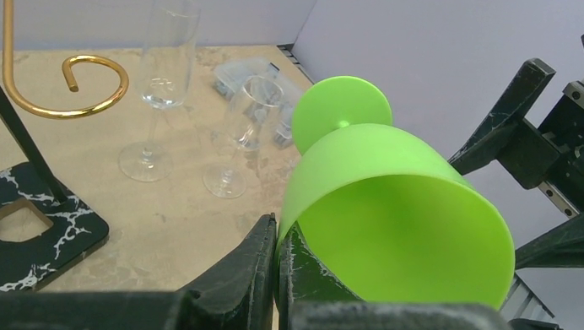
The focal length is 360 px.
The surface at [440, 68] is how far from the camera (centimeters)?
~71.1 cm

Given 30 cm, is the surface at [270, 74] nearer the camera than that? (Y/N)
N

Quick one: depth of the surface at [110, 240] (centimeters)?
~43.2 cm

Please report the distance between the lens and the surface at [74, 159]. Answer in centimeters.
~48.5 cm

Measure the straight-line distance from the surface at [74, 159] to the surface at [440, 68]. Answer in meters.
~0.651 m

